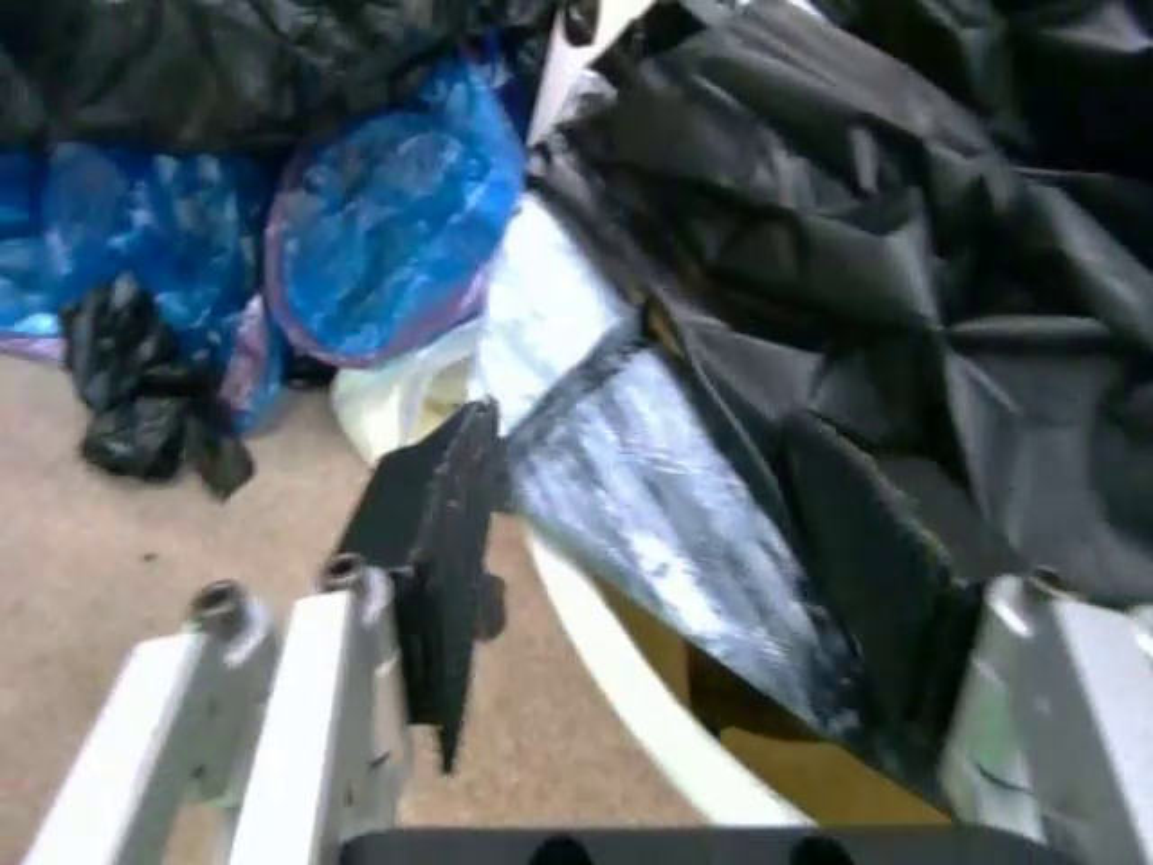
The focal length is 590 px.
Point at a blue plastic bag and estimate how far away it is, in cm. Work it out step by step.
Location: (390, 215)
Endpoints: (271, 307), (520, 148)
Span in pixels = sqrt((520 - 271)^2 + (307 - 148)^2) = 295 px
True span ≈ 27.6 cm
Depth = focal length * true span / span in pixels = 590 * 27.6 / 295 = 55.2 cm
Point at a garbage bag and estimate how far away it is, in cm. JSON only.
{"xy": [150, 395], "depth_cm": 49.0}
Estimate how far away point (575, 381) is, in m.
0.143
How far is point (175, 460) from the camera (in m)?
0.485
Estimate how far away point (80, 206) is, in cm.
48.6
